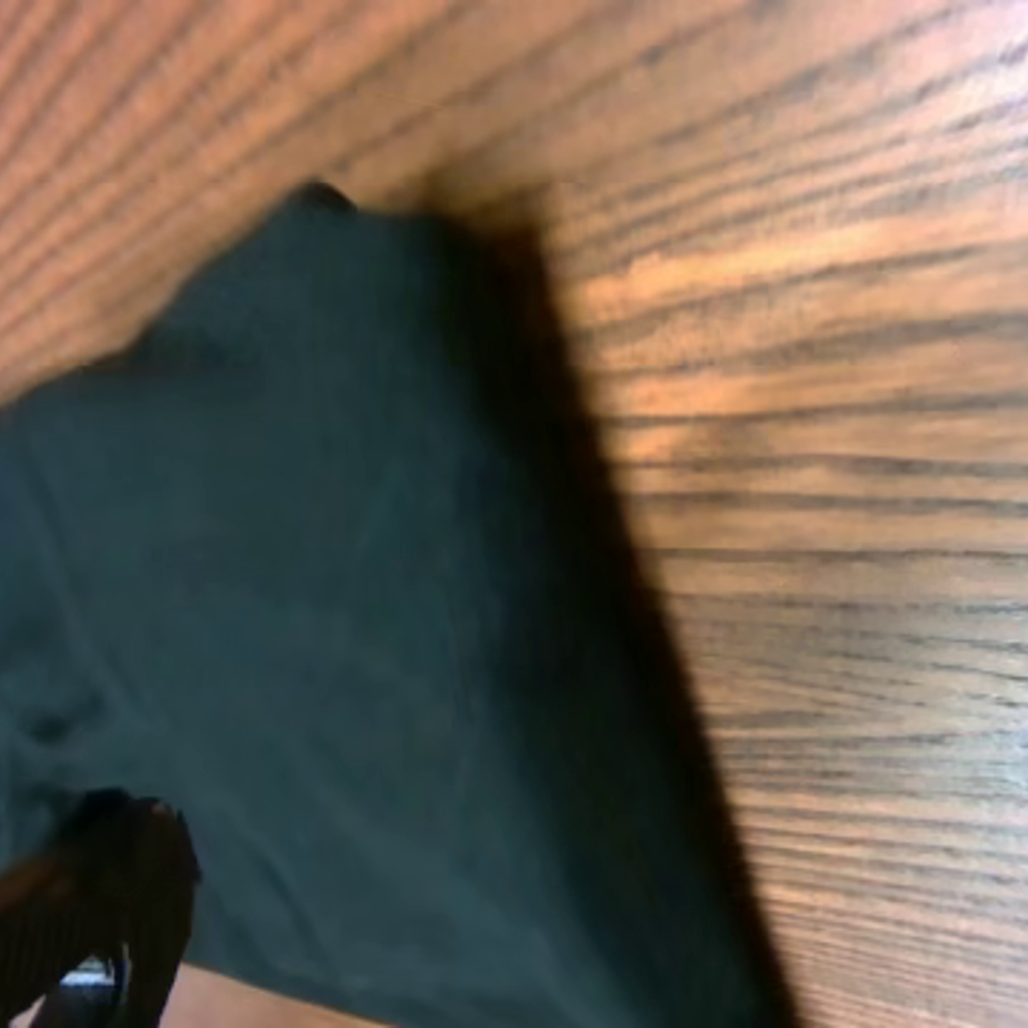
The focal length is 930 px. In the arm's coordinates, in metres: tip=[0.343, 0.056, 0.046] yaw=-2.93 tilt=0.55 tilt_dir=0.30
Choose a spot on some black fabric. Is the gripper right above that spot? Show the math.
Black fabric: pixel (221, 586)
Going straight down, the gripper lands at: (823, 599)
Error right in the image: about -0.120 m
Error up in the image: about -0.027 m
Image right, in the arm's axes = (cos(yaw), sin(yaw)) = (cos(-2.93), sin(-2.93)) = (-0.978, -0.210)
Image up, in the arm's axes = (-sin(yaw), cos(yaw)) = (0.210, -0.978)
Move = error right * image right + error up * image up = -0.120 * (-0.978, -0.210) + (-0.027) * (0.210, -0.978) = (0.112, 0.052) m
New position = tip + move = (0.343, 0.056) + (0.112, 0.052) = (0.455, 0.108) m
Distance to move = sqrt(0.112^2 + 0.052^2) = 0.123 m
Lined up (within 0.02 m)? 0.123 >= 0.02, so no
